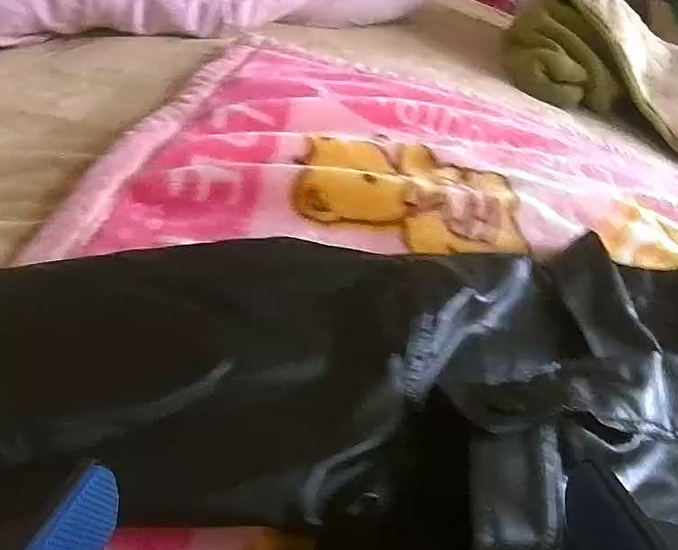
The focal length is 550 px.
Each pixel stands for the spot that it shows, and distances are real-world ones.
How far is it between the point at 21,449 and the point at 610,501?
0.206 meters

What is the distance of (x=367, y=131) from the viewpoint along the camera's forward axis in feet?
1.677

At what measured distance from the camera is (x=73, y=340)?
0.776ft

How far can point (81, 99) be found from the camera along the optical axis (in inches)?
19.83

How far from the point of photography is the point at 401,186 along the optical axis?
432 millimetres

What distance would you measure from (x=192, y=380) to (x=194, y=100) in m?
0.343

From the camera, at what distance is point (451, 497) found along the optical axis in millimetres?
222

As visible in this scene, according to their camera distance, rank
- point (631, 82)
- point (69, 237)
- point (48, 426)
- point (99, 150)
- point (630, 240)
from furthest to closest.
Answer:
point (631, 82) > point (630, 240) > point (99, 150) > point (69, 237) > point (48, 426)

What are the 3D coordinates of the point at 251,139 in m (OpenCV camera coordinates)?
(-0.070, -0.110, 0.436)

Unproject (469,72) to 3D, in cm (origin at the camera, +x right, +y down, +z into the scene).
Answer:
(21.1, -33.4, 84.7)

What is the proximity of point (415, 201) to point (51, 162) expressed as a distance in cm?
29.3

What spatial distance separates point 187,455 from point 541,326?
0.771 ft

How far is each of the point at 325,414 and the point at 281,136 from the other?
28.0 cm

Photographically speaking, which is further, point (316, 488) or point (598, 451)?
point (598, 451)

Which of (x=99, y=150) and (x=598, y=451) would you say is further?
(x=99, y=150)

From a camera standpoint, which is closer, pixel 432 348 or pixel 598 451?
pixel 598 451

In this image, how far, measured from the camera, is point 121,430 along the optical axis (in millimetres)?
205

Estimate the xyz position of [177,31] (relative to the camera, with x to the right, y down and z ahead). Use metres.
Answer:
(-0.212, -0.325, 0.661)

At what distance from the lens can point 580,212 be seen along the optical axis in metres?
0.514

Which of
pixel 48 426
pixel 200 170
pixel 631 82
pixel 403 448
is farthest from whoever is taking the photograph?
pixel 631 82

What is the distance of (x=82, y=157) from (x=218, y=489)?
1.041 feet

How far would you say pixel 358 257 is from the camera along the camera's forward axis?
1.057 feet

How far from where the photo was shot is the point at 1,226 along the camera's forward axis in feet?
1.070
